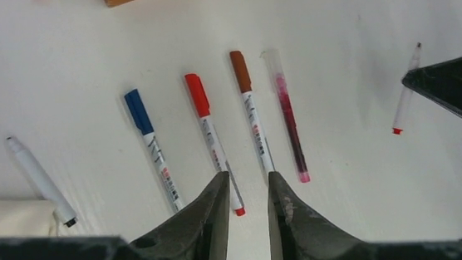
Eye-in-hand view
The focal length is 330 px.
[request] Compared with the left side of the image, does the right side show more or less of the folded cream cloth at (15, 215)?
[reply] less
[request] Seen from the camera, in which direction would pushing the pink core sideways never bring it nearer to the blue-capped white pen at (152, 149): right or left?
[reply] right
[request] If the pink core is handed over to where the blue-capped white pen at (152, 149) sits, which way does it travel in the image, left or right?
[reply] left
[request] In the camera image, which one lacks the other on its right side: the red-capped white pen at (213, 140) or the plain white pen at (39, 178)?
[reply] the red-capped white pen
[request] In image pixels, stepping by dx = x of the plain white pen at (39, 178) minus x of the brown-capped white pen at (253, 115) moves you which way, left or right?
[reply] left
